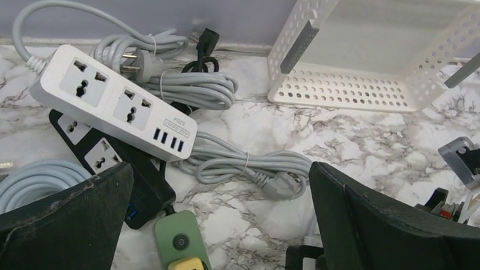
| the white perforated basket range from camera | 0.437 m |
| the white power strip @ (x=78, y=87) real-world length | 0.158 m |
| range to the white power strip @ (x=78, y=87) | 0.263 m |
| width of the white power strip @ (x=78, y=87) in scene | 0.055 m |
